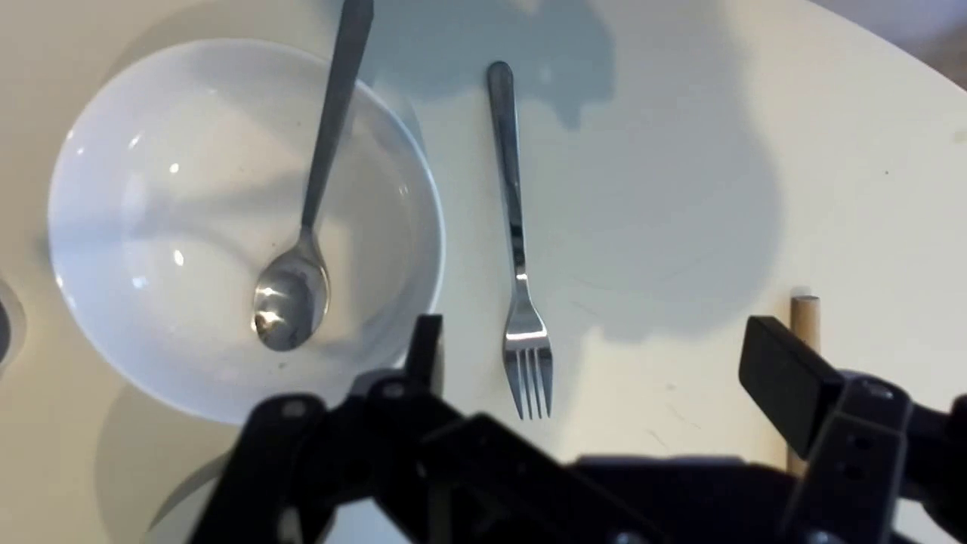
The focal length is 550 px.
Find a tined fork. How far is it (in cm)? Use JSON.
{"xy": [518, 241], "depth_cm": 30.5}
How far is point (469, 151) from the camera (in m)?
0.30
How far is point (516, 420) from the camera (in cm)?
32.7
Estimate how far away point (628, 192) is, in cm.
30.4
